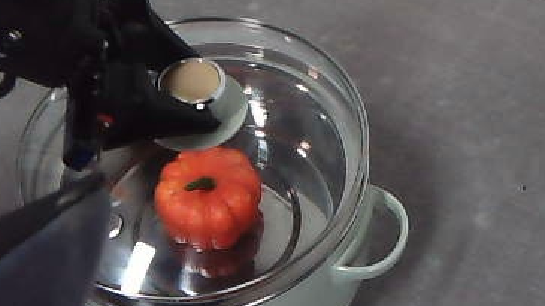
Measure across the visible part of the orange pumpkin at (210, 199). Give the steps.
Actual size ≈ 7.6 cm
Edges: (156, 199), (259, 199)
Size in pixels = 259 - 156 = 103 px
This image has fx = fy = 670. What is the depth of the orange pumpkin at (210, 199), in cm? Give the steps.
Distance from the camera = focal length · actual size / size in pixels = 670 · 7.6 / 103 = 49.4 cm
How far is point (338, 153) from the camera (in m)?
0.517
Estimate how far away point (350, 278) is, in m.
0.449
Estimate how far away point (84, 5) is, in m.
0.373
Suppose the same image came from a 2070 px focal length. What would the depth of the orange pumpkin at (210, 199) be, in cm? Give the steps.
Distance from the camera = focal length · actual size / size in pixels = 2070 · 7.6 / 103 = 152.7 cm
